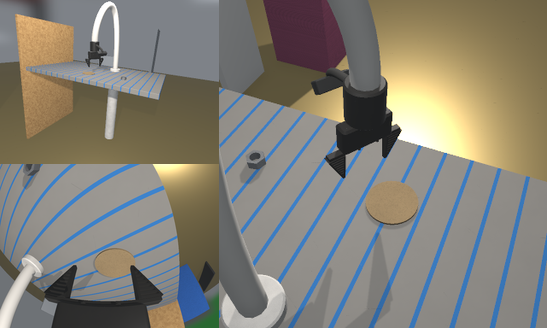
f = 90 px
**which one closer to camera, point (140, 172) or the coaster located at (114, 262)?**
Point (140, 172), I think.

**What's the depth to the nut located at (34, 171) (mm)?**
Its depth is about 89 millimetres.

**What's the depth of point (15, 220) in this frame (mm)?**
Close to 151 millimetres.

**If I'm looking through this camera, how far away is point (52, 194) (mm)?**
Its depth is about 126 millimetres.

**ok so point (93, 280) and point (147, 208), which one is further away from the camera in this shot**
Point (93, 280) is deeper.

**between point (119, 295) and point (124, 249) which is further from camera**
It would be point (119, 295).

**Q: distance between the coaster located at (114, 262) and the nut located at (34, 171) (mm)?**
Somewhere around 246 millimetres.

